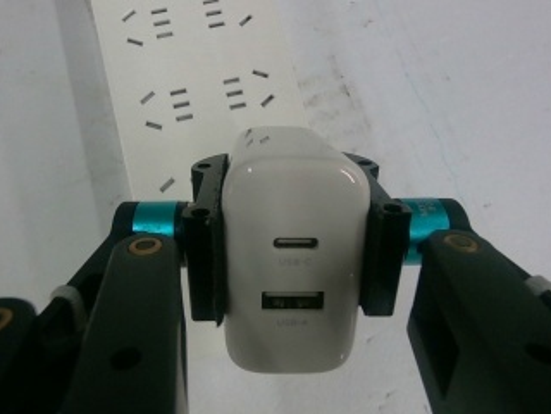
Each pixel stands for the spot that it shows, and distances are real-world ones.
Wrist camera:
Distance from the spot at pixel (23, 100) to the spot at pixel (278, 273)?
roughly 18cm
Estimate the true distance between the spot at pixel (526, 102) and the spot at pixel (532, 35).
roughly 4cm
How far does the spot at pixel (278, 273) lie from the point of view of this shot?
roughly 9cm
For my depth test, please say which of the spot at pixel (228, 195) and the spot at pixel (532, 35) is the farther object.
the spot at pixel (532, 35)
